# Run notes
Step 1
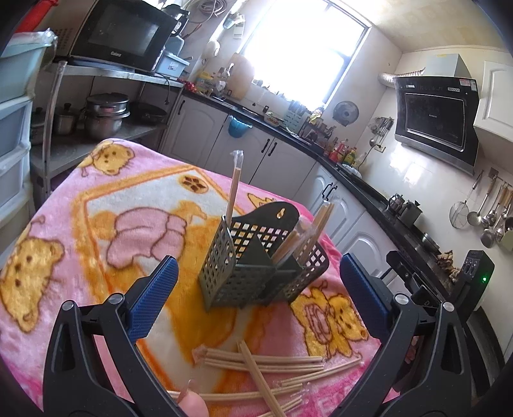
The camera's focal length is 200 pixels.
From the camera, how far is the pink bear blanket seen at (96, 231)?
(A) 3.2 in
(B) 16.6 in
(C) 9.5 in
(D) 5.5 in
(C) 9.5 in
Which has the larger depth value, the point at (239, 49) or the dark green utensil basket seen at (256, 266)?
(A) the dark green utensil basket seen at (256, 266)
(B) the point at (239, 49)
(B) the point at (239, 49)
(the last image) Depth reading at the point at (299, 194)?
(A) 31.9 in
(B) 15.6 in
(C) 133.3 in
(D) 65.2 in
(D) 65.2 in
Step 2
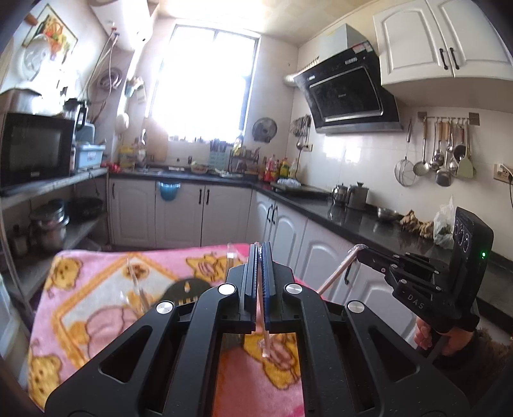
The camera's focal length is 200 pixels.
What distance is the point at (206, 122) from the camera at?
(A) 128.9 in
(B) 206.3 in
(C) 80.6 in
(C) 80.6 in
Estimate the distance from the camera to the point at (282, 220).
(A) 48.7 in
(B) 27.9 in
(A) 48.7 in
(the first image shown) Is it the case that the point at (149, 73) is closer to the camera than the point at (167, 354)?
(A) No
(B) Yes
(A) No
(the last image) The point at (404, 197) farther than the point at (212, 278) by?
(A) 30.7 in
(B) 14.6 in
(B) 14.6 in
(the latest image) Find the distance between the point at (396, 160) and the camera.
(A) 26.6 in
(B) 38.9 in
(B) 38.9 in
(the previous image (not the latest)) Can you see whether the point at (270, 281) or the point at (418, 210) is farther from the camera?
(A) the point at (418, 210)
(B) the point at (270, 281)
(A) the point at (418, 210)
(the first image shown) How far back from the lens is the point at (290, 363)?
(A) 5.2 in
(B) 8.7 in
(B) 8.7 in
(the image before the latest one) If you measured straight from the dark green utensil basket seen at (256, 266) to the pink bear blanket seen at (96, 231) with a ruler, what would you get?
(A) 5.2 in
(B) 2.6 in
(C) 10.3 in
(C) 10.3 in
